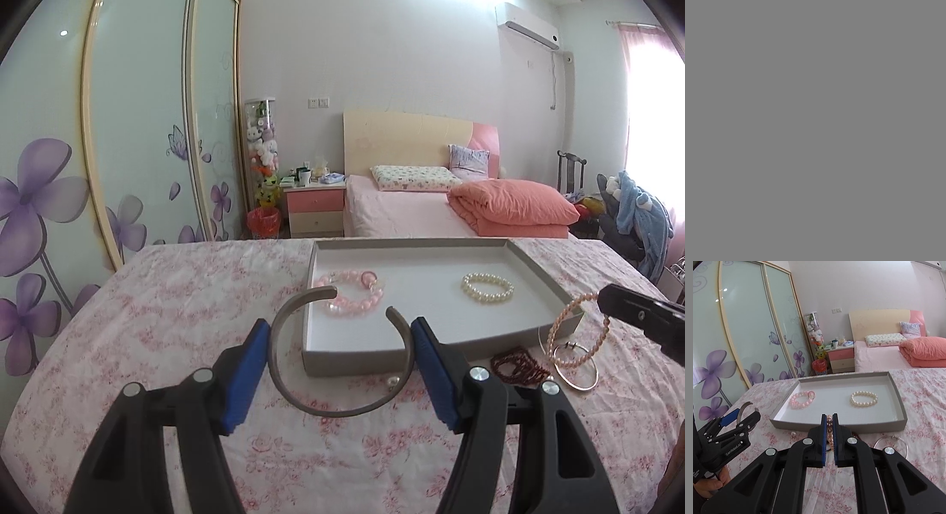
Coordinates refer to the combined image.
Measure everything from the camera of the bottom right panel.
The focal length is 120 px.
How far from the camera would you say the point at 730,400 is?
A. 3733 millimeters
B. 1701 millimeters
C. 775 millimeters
C
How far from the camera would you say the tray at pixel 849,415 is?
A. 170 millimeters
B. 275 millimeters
B
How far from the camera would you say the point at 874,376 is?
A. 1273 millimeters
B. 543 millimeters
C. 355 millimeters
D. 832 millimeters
C
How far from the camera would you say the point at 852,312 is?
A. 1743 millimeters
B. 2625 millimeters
A
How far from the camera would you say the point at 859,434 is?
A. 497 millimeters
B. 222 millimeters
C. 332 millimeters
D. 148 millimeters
B
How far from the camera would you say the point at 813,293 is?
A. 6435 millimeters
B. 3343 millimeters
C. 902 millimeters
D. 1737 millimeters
D
